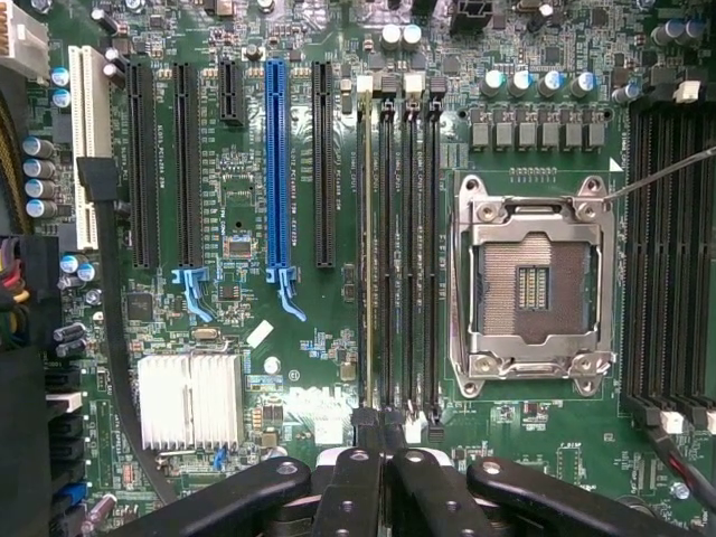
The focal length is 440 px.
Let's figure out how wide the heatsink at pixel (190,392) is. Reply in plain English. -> About 4.5 cm, judging by the image.
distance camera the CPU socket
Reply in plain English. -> The depth is 20.3 cm.
